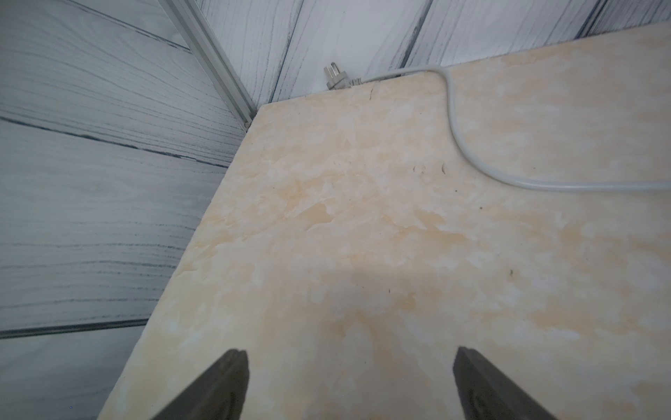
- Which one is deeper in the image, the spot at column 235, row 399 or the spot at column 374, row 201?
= spot at column 374, row 201
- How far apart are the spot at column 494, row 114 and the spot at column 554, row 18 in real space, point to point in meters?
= 0.132
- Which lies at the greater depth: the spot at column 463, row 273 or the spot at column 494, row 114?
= spot at column 494, row 114
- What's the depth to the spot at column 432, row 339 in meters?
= 0.144
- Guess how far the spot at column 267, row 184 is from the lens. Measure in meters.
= 0.261
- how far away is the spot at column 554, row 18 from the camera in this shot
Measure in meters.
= 0.251
